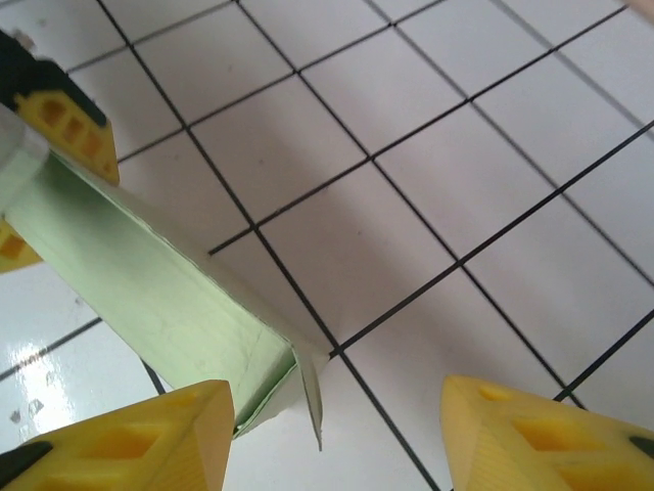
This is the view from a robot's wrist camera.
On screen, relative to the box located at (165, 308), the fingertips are lower.
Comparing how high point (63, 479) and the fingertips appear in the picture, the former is lower.
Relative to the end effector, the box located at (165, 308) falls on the left.
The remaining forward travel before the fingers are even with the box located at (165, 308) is 55 mm.
